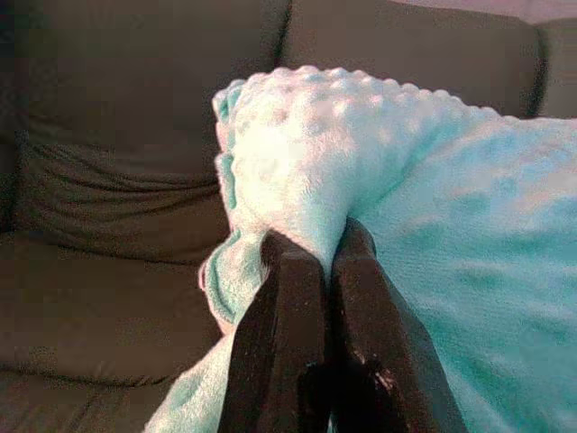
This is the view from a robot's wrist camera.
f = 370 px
**Question:** Distance of the point at (241, 200) from the lens (mm)? No need to be exact.
**Answer:** Its depth is about 117 millimeters.

**Question:** From where the camera sits, does the point at (319, 234) lie nearer than the point at (456, 133)?
**Answer:** yes

**Question:** Next, the distance between the point at (264, 99) and the fabric @ (297, 170). (Unit: mm) No need to be exact.
**Answer:** The distance is about 53 millimeters.

**Question:** I'm trying to figure out if the point at (11, 409) or the point at (488, 417) is closer to the camera. Which?
**Answer:** That's the point at (488, 417).

**Question:** Is it the fabric @ (297, 170) or the point at (264, 99) that's closer to the camera?
**Answer:** The fabric @ (297, 170) is closer.

